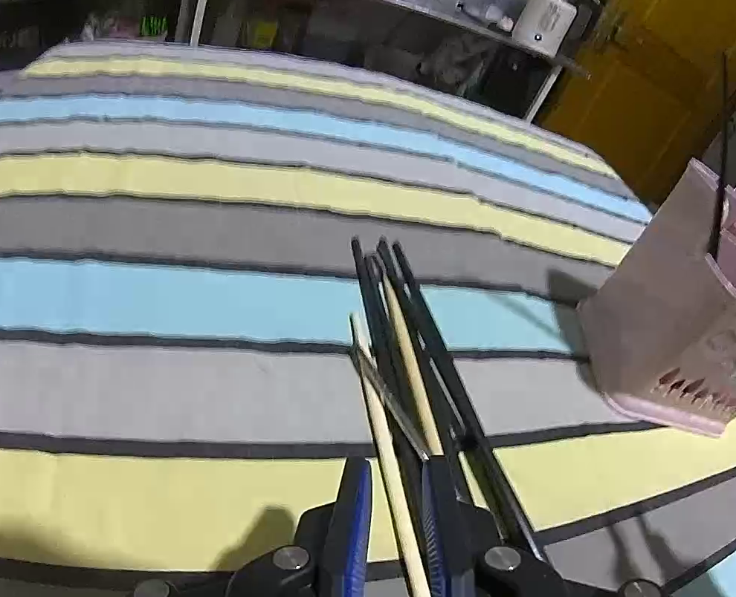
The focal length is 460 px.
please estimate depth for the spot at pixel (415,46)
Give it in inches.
54.8 in

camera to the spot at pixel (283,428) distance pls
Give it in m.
0.182 m

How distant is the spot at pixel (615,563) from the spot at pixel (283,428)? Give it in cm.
17.6 cm

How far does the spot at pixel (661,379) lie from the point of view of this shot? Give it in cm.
23.2 cm

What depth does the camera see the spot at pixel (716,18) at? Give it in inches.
42.5 in

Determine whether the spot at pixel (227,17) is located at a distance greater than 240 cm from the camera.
no

